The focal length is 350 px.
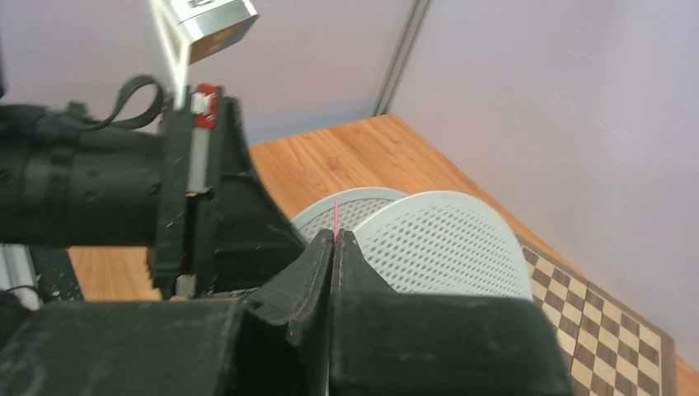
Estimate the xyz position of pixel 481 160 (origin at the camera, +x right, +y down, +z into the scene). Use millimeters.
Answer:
(286, -75, 744)

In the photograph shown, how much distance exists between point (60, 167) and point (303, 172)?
51.3 centimetres

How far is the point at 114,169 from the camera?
0.147m

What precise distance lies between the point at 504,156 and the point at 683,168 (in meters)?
0.264

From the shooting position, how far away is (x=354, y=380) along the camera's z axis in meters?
0.029

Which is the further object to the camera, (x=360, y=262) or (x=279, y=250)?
(x=279, y=250)

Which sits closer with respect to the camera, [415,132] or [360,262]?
[360,262]

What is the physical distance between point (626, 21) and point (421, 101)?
0.388 meters

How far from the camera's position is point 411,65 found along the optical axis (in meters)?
0.812

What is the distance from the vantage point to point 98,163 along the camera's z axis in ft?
0.476

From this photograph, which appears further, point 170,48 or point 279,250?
point 279,250

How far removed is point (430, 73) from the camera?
0.780 metres

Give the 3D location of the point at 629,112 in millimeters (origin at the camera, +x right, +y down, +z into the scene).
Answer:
(434, -128, 536)

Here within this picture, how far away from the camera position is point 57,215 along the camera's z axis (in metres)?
0.139

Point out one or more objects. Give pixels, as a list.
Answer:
- thin red cable (336, 216)

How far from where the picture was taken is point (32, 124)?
5.43 inches

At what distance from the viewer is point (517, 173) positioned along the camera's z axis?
0.695 m

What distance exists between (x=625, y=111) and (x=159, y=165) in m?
0.651
